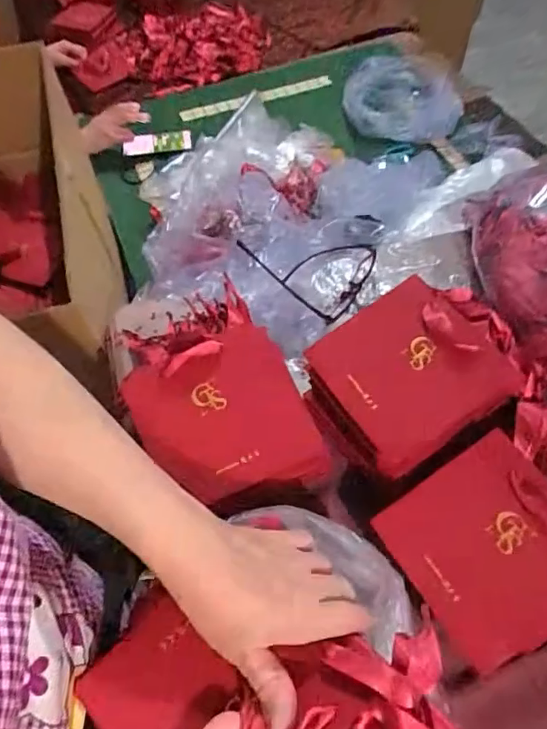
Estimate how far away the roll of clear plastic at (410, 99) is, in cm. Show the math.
Endpoints: (342, 99), (462, 99)
True size: about 27.5 cm
Apparent size = 462 - 342 = 120 px
Focal length: about 530 px
Distance from the camera = focal length * true size / apparent size = 530 * 27.5 / 120 = 121.5 cm
